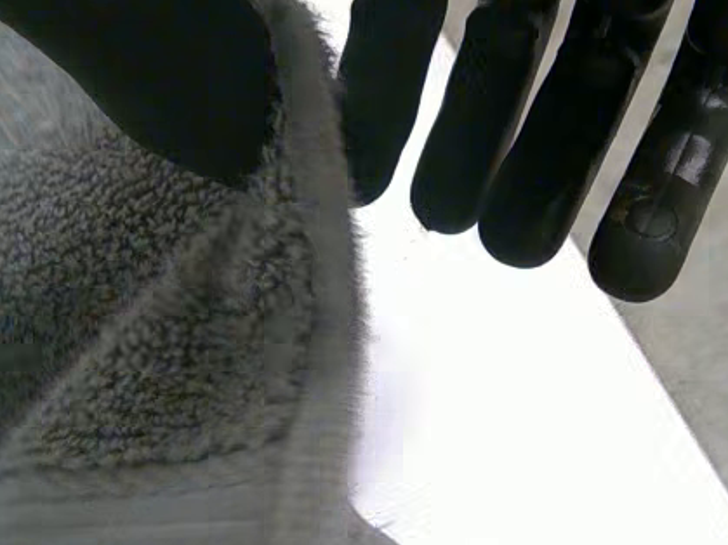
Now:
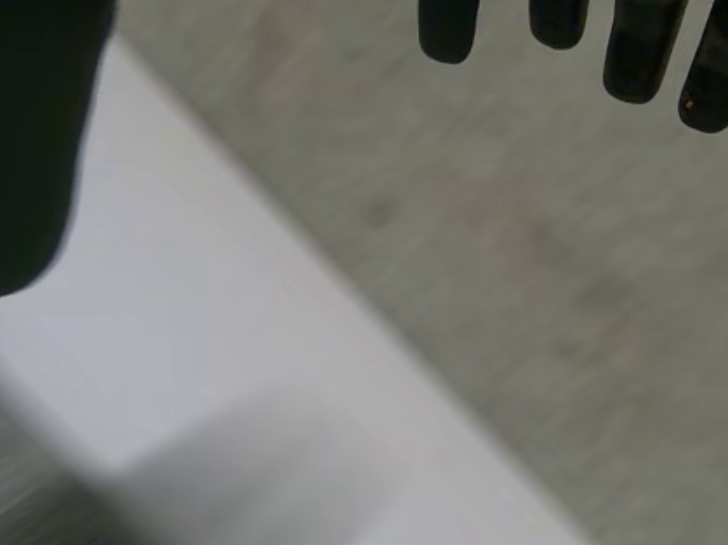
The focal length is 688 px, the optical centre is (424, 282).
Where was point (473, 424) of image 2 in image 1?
[665, 398]
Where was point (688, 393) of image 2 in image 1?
out of view
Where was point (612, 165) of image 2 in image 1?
out of view
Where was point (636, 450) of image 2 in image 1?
out of view
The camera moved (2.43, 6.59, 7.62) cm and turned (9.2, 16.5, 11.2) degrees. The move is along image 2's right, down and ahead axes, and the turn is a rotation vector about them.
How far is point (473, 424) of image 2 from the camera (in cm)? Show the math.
Same point in image 1: (665, 398)
Lens distortion: small
Without the rotation = (665, 398) rotated by (-9.2, -16.5, -11.2) degrees = (491, 475)
Disparity in y = 475 − 424 = 51 px
Pixels from centre = 475 − 282 = 193 px
Depth = (focal length × move down − pixels from centre × move ahead) / disparity = (688 × 6.59 − 193 × 7.62) / 51 = (4533.92 − 1470.66) / 51 = 3063.26 / 51 = 60.1 cm
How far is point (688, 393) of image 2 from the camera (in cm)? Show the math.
Same point in image 1: out of view, so can't triangulate
Estimated depth ≈ 56.0 cm
